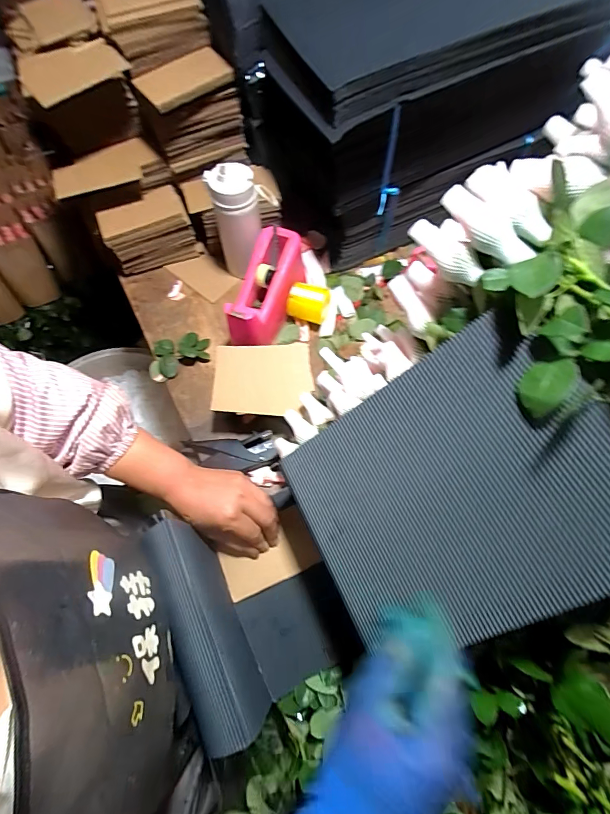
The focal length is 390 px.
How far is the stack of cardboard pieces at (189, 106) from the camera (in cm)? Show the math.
Edges: (171, 62), (208, 167)
Actual span ≈ 18.5 cm
Span in pixels = sqrt((208 - 171)^2 + (167 - 62)^2) = 111 px
Distance = focal length * actual span / span in pixels = 390 * 18.5 / 111 = 65.0 cm
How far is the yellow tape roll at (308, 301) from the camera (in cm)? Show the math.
Edges: (287, 298), (328, 308)
Actual span ≈ 7.4 cm
Span in pixels = sqrt((328 - 287)^2 + (308 - 298)^2) = 42 px
Distance = focal length * actual span / span in pixels = 390 * 7.4 / 42 = 68.7 cm
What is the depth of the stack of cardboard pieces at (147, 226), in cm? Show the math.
Edges: (106, 247), (189, 216)
Actual span ≈ 16.7 cm
Span in pixels = sqrt((189 - 106)^2 + (247 - 216)^2) = 89 px
Distance = focal length * actual span / span in pixels = 390 * 16.7 / 89 = 73.2 cm
